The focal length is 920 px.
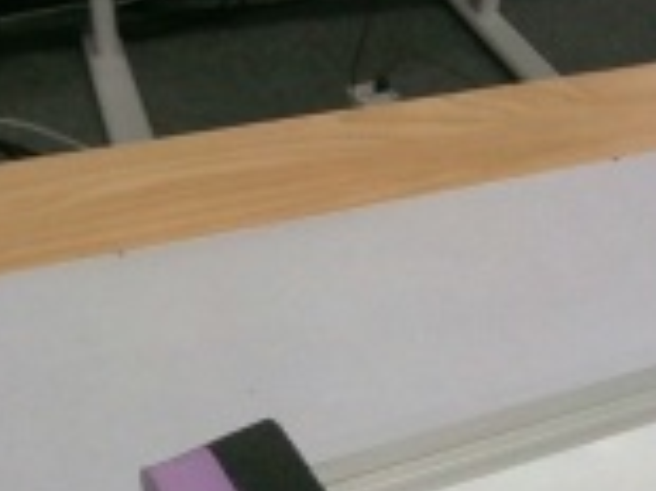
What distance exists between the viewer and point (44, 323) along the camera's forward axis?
283mm

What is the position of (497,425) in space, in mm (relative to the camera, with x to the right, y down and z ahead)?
(46, 49, 245)

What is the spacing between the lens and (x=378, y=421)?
258mm

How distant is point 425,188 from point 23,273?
6.53 inches

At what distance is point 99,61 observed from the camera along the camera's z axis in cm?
168.2

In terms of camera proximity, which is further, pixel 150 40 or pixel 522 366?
pixel 150 40

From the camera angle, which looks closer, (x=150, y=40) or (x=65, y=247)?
(x=65, y=247)

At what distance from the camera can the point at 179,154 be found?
1.310 feet

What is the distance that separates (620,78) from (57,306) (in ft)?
1.027

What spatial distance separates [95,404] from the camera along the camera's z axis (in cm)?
25.8

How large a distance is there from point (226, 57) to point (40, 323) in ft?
5.137

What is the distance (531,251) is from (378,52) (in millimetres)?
1567

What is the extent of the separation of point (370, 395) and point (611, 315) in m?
0.088

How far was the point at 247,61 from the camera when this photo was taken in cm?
179.2

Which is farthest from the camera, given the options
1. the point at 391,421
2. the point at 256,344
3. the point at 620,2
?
the point at 620,2

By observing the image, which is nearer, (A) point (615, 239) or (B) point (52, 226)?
(A) point (615, 239)

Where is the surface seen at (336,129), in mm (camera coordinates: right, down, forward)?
(4, -52, 421)

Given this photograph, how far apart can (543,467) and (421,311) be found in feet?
0.242

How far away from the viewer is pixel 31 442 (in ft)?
0.808

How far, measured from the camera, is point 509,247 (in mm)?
323

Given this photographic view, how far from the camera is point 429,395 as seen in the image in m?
0.266

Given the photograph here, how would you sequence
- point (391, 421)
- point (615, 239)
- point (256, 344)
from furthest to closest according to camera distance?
point (615, 239)
point (256, 344)
point (391, 421)

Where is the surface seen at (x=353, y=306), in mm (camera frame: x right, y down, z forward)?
(8, 20, 296)
